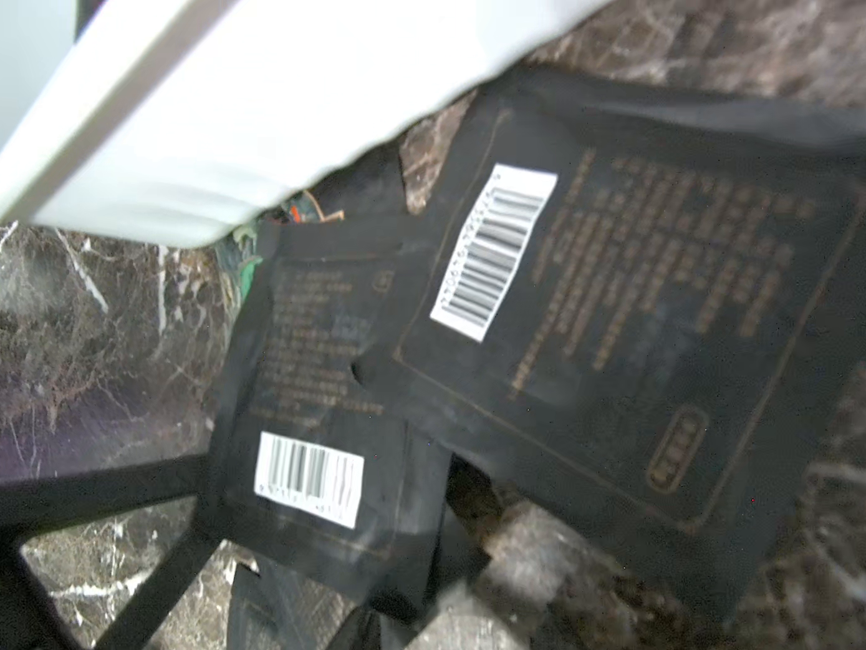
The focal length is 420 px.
[request] Estimate how far from the lens the black bag near (683,242) is. Give it in centimeters. Roughly is fine. Leave out the unit.
[reply] 8
[request] Do you know how wide the black bag near (683,242) is in centimeters? Roughly is fine. Leave out the unit.
[reply] 9
